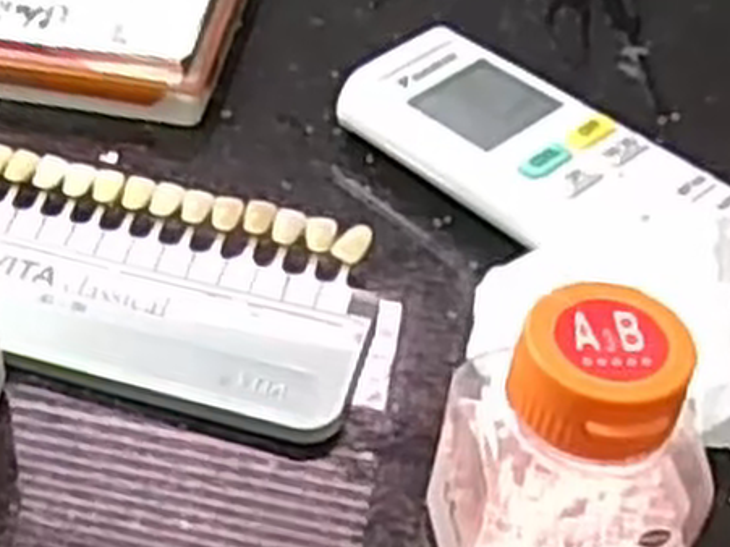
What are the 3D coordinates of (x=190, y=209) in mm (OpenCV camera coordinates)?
(-46, -17, 337)

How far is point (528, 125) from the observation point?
0.352 m

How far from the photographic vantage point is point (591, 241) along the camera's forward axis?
32.7 centimetres

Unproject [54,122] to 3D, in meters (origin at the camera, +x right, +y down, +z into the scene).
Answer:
(-0.092, -0.045, 0.371)

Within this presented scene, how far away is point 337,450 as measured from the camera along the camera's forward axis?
298mm

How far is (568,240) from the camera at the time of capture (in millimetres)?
330

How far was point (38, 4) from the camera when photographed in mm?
376

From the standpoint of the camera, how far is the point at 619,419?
0.739 ft

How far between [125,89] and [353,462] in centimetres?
13.7

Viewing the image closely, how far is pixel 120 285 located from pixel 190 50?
0.277 feet

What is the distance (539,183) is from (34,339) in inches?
5.27

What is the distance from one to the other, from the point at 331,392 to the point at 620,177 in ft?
0.319

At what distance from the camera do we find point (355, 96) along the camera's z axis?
1.198ft

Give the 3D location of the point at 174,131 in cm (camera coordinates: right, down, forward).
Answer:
(-5.6, -4.1, 37.2)

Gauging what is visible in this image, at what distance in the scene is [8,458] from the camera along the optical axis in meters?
0.284

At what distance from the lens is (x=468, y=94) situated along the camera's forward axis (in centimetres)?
36.4
